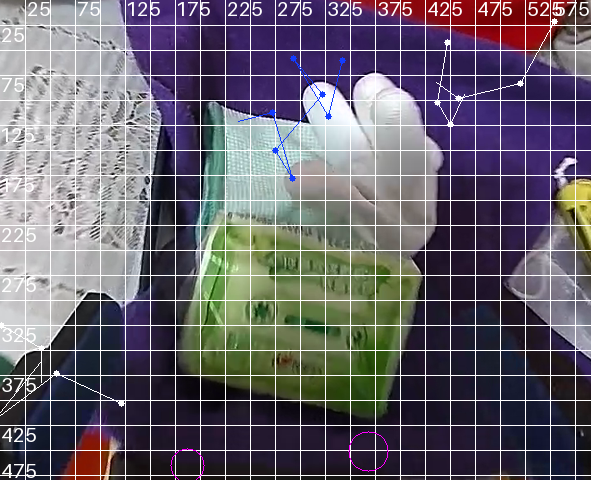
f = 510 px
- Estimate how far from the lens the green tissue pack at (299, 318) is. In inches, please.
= 6.2
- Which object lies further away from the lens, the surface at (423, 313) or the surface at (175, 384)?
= surface at (423, 313)
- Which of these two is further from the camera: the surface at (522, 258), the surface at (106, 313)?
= surface at (522, 258)
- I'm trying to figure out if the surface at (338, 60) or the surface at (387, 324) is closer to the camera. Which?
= surface at (387, 324)
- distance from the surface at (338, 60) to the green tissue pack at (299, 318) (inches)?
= 5.7
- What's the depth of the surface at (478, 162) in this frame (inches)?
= 10.3
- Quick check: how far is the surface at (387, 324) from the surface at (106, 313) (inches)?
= 3.7
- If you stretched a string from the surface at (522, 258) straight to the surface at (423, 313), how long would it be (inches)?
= 2.8
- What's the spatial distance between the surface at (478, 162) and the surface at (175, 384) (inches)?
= 7.7
